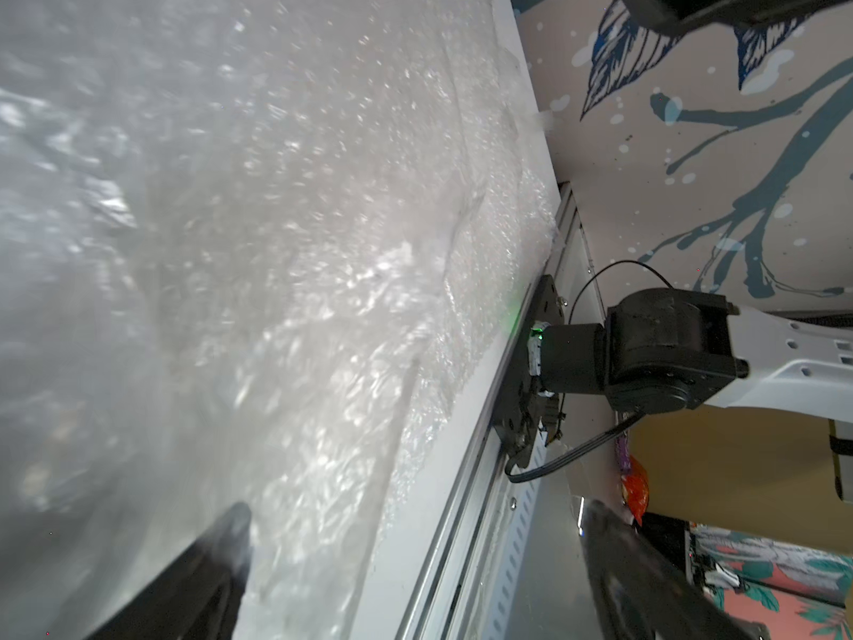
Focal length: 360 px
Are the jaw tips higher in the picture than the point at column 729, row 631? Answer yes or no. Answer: Yes.
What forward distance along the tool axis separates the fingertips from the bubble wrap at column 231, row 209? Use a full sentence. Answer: For the fingertips to be even with the bubble wrap at column 231, row 209, the arm must advance 7.2 cm.
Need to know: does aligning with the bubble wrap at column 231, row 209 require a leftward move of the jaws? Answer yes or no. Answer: Yes
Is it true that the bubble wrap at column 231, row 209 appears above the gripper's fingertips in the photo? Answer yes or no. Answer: Yes.
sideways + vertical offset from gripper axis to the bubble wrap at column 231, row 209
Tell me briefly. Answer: Move the gripper 6.8 cm left and 6.0 cm up.
